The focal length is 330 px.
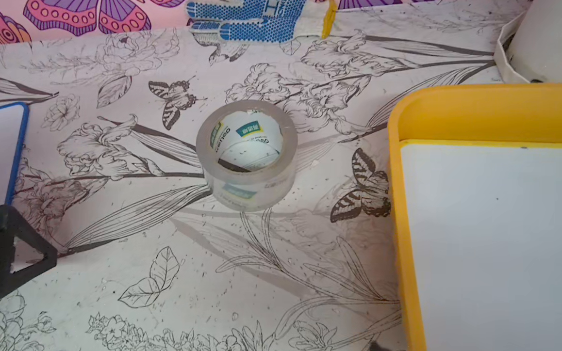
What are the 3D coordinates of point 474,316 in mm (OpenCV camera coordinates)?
(139, 98, 271)

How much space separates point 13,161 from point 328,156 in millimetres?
396

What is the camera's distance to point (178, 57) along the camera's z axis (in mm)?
475

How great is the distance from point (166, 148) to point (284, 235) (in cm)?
17.7

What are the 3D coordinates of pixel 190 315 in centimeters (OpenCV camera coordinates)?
(-8.3, 11.9, 28.4)

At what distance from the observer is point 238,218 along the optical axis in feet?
1.103

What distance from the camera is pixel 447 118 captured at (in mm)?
343

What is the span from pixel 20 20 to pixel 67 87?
0.188 m

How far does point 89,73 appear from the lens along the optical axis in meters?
0.460

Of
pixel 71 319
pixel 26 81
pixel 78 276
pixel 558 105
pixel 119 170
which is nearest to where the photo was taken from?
pixel 71 319

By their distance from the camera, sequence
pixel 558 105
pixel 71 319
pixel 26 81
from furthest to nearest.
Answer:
pixel 26 81 → pixel 558 105 → pixel 71 319

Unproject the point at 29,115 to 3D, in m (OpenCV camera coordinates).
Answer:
(-0.363, -0.082, 0.416)

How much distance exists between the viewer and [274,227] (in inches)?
13.08

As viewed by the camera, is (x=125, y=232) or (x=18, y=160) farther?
(x=18, y=160)

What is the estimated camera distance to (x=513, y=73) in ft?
1.364

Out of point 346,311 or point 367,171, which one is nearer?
point 346,311

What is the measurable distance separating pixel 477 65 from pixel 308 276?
1.073ft

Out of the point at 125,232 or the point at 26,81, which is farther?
the point at 26,81

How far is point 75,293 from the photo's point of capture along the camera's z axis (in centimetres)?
28.9

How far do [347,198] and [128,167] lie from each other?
0.251 meters

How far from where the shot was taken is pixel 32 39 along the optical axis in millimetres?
528

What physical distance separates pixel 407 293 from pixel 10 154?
47.2cm

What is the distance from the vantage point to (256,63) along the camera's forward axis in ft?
1.523
